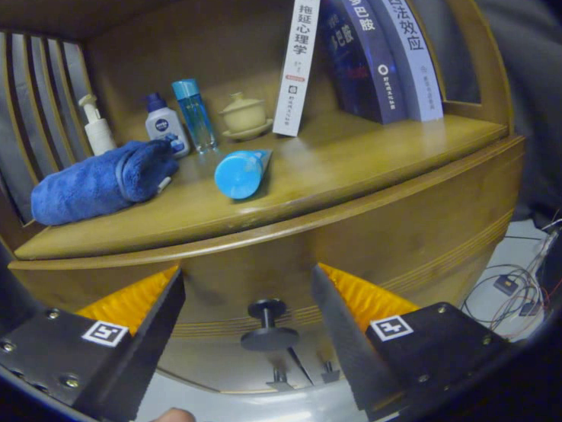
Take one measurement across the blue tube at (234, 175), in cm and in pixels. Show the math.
Real size ≈ 3.3 cm
Opposite edges: (214, 175), (265, 175)
Size in pixels = 265 - 214 = 51 px
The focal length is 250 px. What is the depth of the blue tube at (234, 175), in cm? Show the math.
Depth = focal length × real size / size in pixels = 250 × 3.3 / 51 = 16.2 cm
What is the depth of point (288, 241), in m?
0.130
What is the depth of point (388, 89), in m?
0.230
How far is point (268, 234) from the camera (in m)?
0.132
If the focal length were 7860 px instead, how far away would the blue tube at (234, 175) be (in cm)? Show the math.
Depth = focal length × real size / size in pixels = 7860 × 3.3 / 51 = 508.6 cm
